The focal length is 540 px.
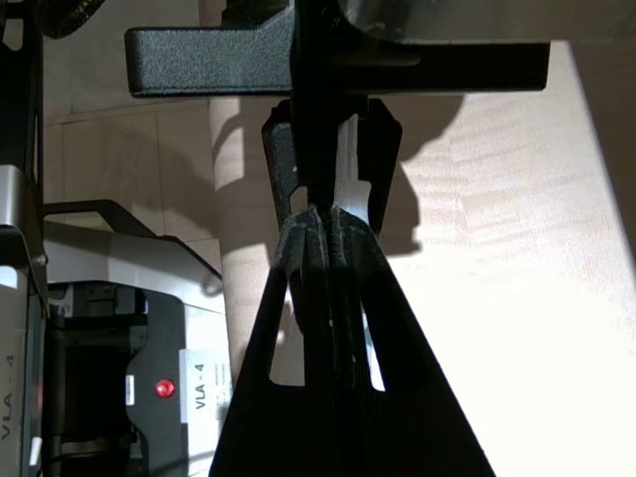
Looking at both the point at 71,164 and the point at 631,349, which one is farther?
the point at 71,164

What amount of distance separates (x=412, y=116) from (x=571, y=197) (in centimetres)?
9.6

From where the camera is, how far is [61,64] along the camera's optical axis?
4.005 ft

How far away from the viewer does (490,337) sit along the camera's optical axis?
0.276m

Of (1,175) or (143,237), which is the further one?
(143,237)

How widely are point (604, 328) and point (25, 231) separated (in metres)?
0.419

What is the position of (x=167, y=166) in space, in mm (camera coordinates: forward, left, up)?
(1149, 326, 158)

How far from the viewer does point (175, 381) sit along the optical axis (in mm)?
768

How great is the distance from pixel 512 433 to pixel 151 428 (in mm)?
621

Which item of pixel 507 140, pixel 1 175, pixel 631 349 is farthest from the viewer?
pixel 1 175

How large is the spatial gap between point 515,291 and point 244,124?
0.566 ft

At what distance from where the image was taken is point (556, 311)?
28.1cm

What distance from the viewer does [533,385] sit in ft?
0.886

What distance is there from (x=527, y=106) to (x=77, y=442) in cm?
76.7

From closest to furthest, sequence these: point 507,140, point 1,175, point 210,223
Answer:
point 507,140, point 1,175, point 210,223

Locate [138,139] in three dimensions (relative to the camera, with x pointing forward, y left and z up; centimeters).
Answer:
(116.7, 39.8, 22.0)

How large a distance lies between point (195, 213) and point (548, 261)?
0.916 m

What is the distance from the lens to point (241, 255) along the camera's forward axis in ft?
0.947

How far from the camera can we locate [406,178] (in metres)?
0.297

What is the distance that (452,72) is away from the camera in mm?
157

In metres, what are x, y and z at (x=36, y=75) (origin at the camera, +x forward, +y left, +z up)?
(0.469, 0.255, 0.148)

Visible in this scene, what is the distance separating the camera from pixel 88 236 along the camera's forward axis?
2.733 feet

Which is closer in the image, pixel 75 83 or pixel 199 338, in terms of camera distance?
pixel 199 338
